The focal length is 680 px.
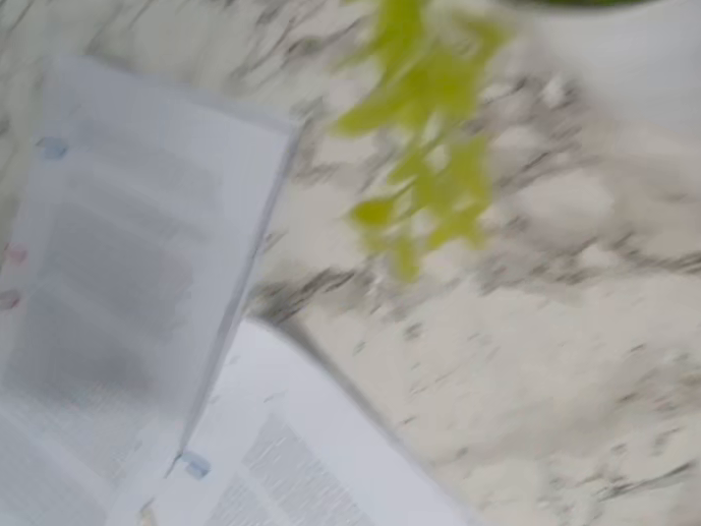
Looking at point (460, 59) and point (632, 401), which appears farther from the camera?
point (632, 401)

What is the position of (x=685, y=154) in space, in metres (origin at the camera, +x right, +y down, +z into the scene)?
(0.129, -0.039, 0.250)

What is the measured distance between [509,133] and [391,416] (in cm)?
12.8

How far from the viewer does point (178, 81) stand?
44.7cm

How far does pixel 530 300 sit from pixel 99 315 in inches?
10.99

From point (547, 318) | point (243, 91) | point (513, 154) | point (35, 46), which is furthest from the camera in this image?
point (35, 46)

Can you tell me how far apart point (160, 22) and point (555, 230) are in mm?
299

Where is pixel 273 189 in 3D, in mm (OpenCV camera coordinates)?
(-36, -33, 381)

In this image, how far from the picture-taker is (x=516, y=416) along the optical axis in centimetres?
26.8

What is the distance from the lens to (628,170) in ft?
0.86

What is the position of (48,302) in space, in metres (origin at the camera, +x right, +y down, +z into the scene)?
(-0.183, 0.028, 0.480)

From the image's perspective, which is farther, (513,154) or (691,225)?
(513,154)

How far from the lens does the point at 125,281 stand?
439 mm

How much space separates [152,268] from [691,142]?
0.30 metres

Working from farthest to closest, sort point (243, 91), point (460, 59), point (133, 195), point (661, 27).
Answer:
1. point (133, 195)
2. point (243, 91)
3. point (460, 59)
4. point (661, 27)

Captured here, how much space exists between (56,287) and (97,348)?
5.8 cm

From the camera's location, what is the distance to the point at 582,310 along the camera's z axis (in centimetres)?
26.1

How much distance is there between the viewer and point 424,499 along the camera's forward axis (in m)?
0.29

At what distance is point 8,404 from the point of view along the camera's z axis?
485 millimetres

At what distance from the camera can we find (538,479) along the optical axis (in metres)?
0.26

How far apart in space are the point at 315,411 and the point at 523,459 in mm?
110

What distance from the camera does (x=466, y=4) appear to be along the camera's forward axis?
18.0 centimetres
